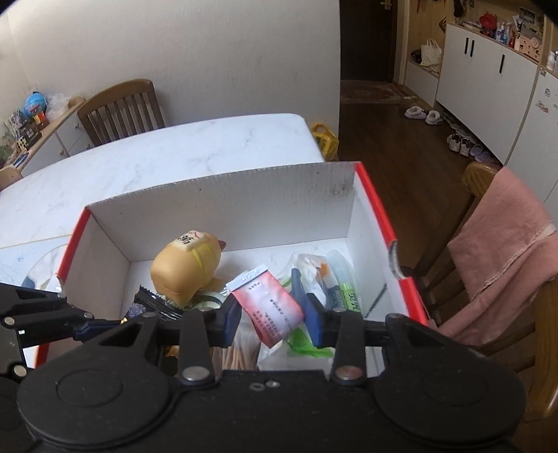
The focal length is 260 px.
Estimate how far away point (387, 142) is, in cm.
172.1
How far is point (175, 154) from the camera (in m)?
0.46
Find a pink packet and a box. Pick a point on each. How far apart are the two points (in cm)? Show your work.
Pink packet: pixel (274, 312), depth ≈ 13.0 cm
Box: pixel (268, 214), depth ≈ 26.1 cm
Difference across the image ≈ 6.2 cm
Depth difference = 26.1 - 13.0 = 13.1 cm
Straight-line distance = √(difference across the image² + depth difference²) = √(6.2² + 13.1²) = 14.5 cm
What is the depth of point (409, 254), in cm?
113.1
